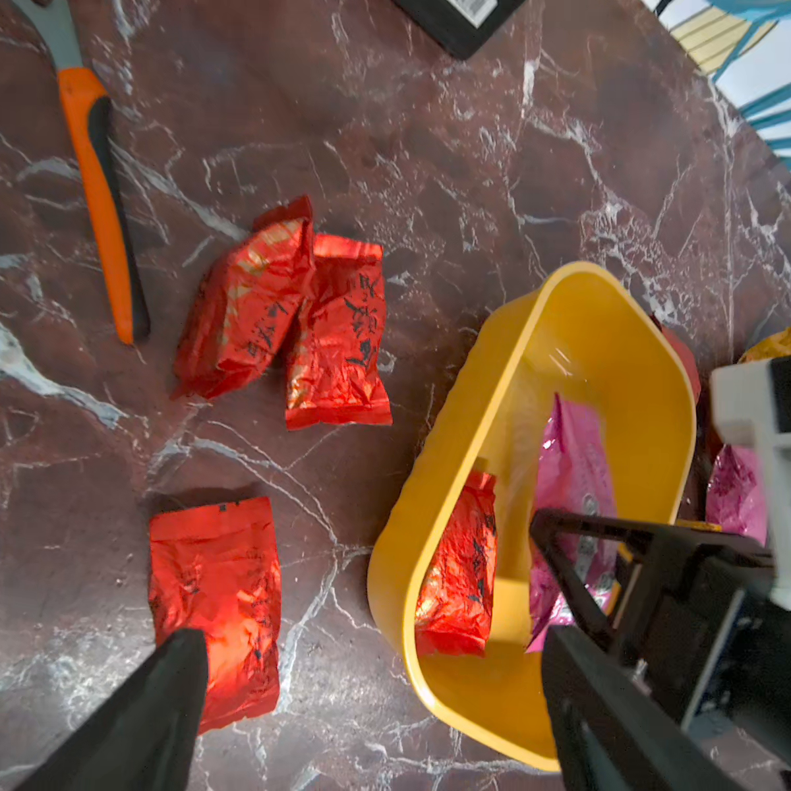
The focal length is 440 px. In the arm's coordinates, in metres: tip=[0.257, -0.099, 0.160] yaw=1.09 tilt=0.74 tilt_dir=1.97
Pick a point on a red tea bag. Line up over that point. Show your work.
Red tea bag: at (214, 601)
Going straight down, the gripper lands at: (233, 528)
Offset right in the image ≈ -0.010 m
Offset up in the image ≈ -0.027 m
Image right, in the arm's axes = (cos(yaw), sin(yaw)) = (cos(1.09), sin(1.09)) = (0.462, 0.887)
Image up, in the arm's axes = (-sin(yaw), cos(yaw)) = (-0.887, 0.462)
Move = offset right * image right + offset up * image up = -0.010 * (0.462, 0.887) + (-0.027) * (-0.887, 0.462) = (0.019, -0.021) m
Goal = tip + move = (0.257, -0.099) + (0.019, -0.021) = (0.276, -0.120) m
Length of the move = sqrt(0.019^2 + (-0.021)^2) = 0.028 m
Lined up to begin with (within 0.02 m)? 0.028 >= 0.02, so no
